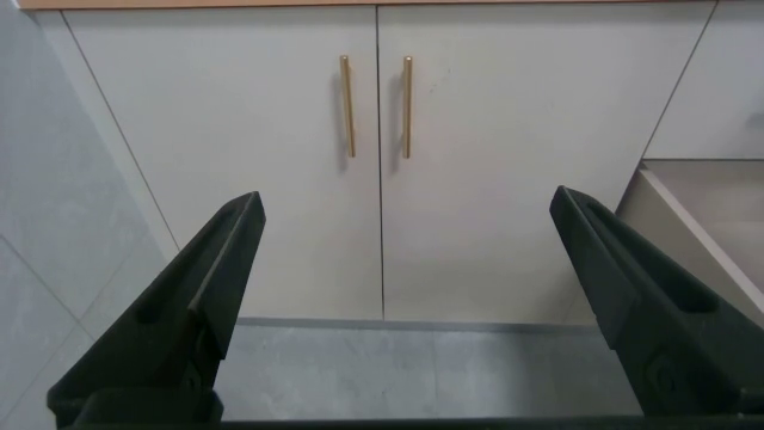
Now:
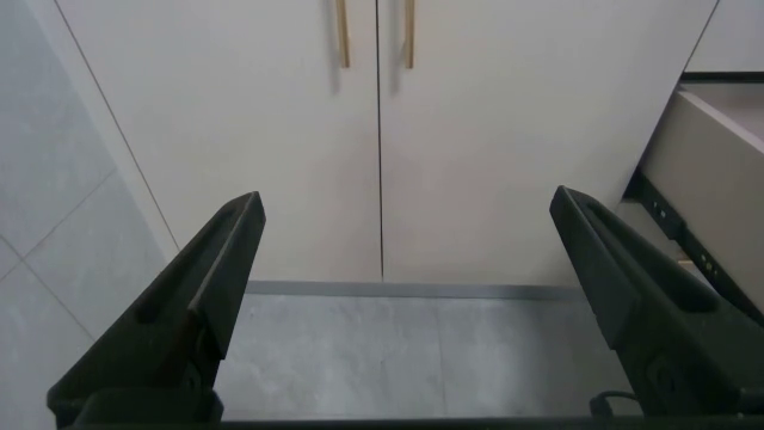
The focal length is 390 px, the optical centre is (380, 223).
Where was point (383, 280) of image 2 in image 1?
[384, 319]
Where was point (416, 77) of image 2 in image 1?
[412, 163]
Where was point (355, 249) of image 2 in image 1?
[358, 293]
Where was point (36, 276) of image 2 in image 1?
[86, 332]
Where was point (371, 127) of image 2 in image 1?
[374, 197]
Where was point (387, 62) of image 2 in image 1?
[387, 149]
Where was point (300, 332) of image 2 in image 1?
[308, 364]
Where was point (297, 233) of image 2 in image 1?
[307, 280]
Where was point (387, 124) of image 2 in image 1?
[387, 196]
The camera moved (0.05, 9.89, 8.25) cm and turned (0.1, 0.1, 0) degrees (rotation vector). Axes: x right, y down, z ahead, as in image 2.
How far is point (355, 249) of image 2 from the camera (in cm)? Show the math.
Same point in image 1: (358, 293)
Lens distortion: small
Corrected for the turn = (358, 293) rotated by (-0.1, -0.1, 0) degrees = (357, 294)
Parallax in y = 294 - 249 = 45 px
Pixels from centre = 294 - 223 = 71 px
Depth = (focal length × move down - pixels from centre × move ahead) / parallax = (390 × 9.89 - 71 × 8.25) / 45 = (3857.1 - 585.75) / 45 = 3271.35 / 45 = 72.7 cm
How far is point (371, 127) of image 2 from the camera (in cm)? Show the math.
Same point in image 1: (374, 197)
Lens distortion: small
Corrected for the turn = (374, 197) rotated by (-0.1, -0.1, 0) degrees = (373, 198)
Parallax in y = 198 - 127 = 71 px
Pixels from centre = 198 - 223 = -25 px
Depth = (focal length × move down - pixels from centre × move ahead) / parallax = (390 × 9.89 - (-25) × 8.25) / 71 = (3857.1 - (-206.25)) / 71 = 4063.35 / 71 = 57.2 cm
